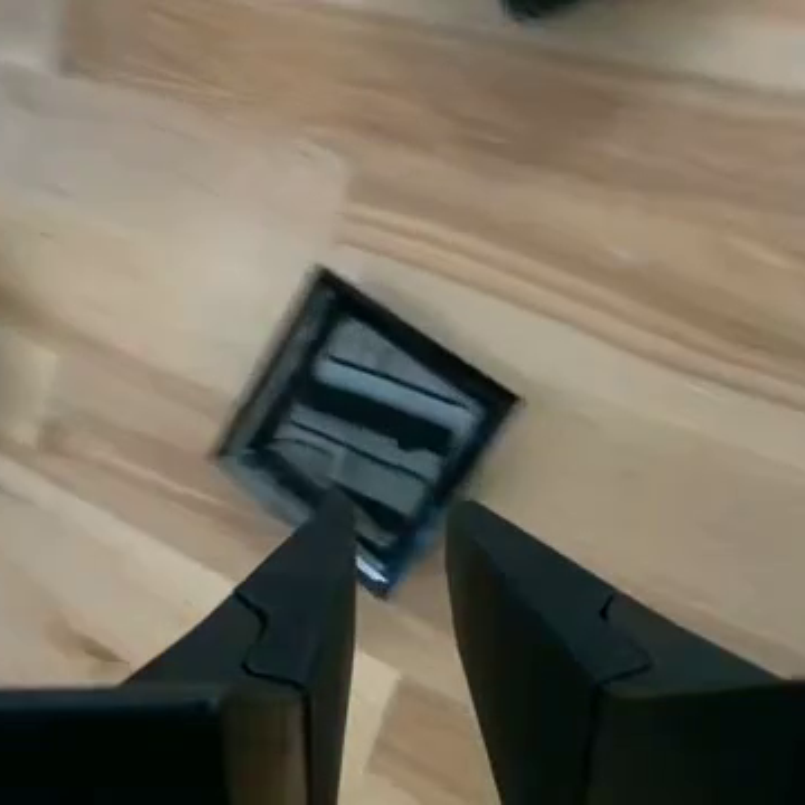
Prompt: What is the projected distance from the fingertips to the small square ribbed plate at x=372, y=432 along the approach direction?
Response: 76 mm

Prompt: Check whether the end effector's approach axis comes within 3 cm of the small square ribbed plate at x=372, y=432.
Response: yes

